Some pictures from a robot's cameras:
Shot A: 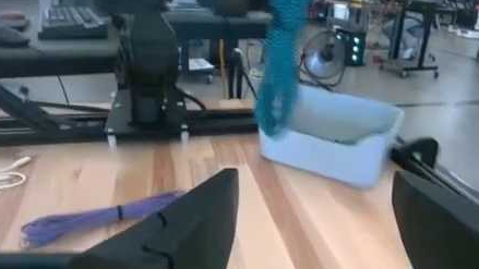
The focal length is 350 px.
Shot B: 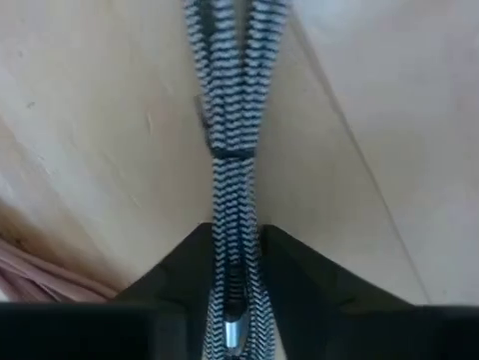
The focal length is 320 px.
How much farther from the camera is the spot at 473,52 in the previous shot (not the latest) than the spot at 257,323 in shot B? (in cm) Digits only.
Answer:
530.7
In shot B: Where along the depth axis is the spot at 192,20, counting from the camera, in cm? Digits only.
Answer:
8.8
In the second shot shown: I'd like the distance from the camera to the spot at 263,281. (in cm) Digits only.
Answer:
10.1
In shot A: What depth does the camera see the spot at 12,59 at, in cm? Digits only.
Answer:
80.0
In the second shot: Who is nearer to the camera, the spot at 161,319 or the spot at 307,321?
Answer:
spot at 161,319
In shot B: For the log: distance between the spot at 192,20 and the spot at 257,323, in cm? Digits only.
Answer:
9.2
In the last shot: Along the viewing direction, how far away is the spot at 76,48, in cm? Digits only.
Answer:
9.1
